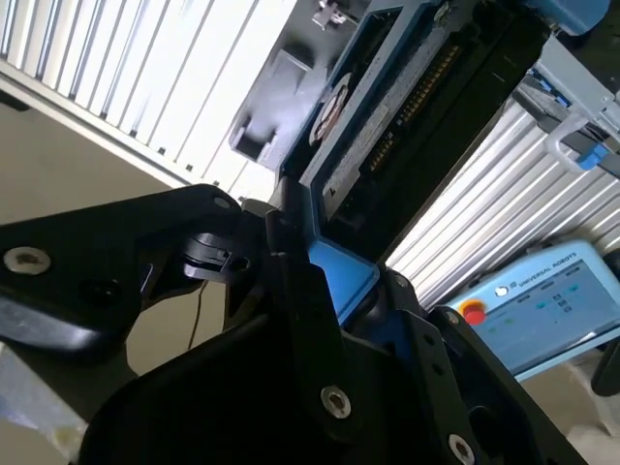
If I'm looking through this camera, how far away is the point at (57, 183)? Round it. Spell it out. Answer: one hundred forty-four centimetres
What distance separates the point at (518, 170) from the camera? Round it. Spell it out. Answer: forty-nine centimetres
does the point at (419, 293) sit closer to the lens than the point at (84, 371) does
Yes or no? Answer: no
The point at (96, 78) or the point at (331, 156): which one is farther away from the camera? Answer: the point at (96, 78)
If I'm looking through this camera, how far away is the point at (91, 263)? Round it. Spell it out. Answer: seven centimetres
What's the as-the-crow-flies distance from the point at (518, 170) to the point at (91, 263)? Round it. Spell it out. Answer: fifty-two centimetres
